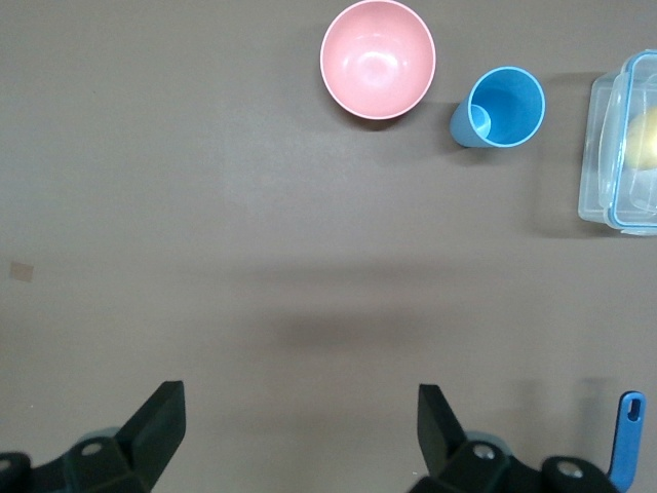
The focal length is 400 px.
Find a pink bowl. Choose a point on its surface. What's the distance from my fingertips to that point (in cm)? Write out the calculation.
Where the fingertips would meet: at (304, 392), depth ≈ 16.4 cm
Pink bowl: at (377, 55), depth ≈ 49.8 cm
Ahead = object depth - fingertip depth = 49.8 - 16.4 = 33.4 cm
Right of the fingertips ≈ 6.9 cm
Down from the fingertips ≈ -30.2 cm
Distance = √(ahead² + right² + down²) = √(33.4² + 6.9² + (-30.2)²) = 45.6 cm
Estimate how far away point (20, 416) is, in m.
0.560
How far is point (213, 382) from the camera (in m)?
0.560
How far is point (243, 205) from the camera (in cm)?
53.1
